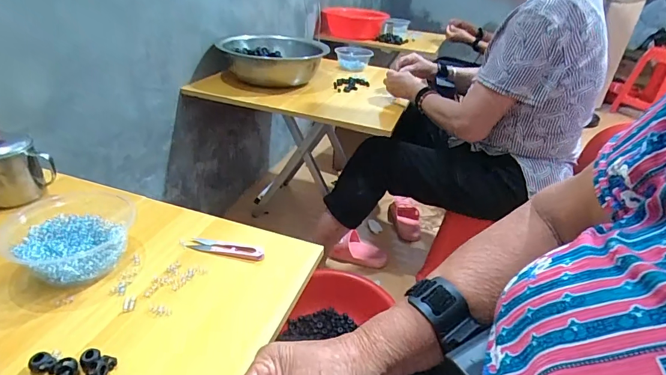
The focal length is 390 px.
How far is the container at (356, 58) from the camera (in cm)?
138.9
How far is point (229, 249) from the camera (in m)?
0.512
